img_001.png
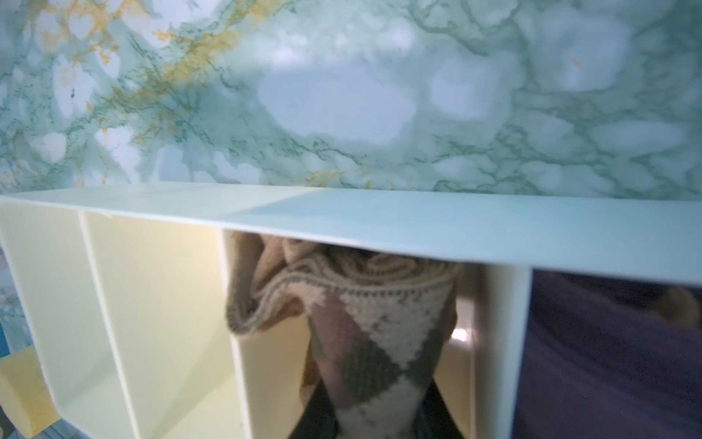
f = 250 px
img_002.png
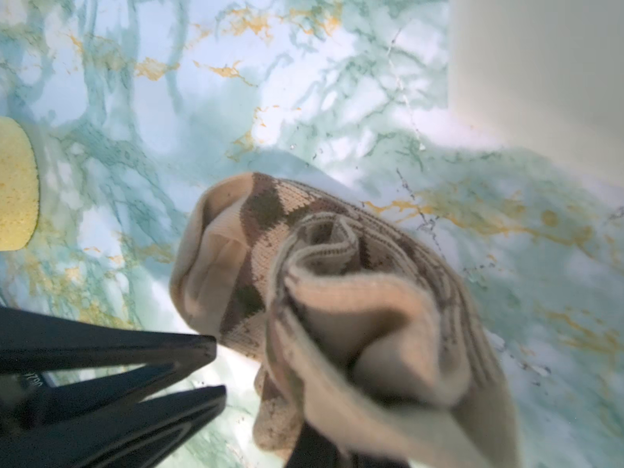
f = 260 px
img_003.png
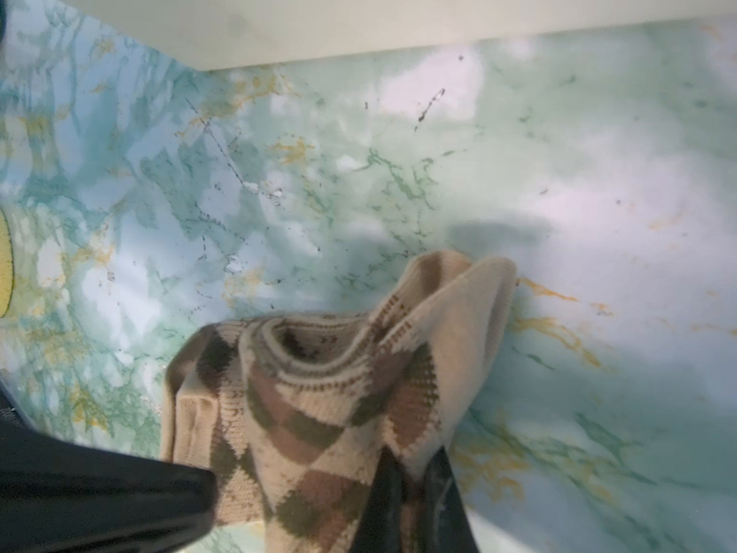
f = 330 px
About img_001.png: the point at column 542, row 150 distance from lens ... 9.3 centimetres
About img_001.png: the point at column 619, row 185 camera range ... 8.7 centimetres
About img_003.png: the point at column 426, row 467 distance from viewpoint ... 7.8 centimetres
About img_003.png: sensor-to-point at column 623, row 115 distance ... 7.7 centimetres
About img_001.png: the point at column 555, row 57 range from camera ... 8.7 centimetres
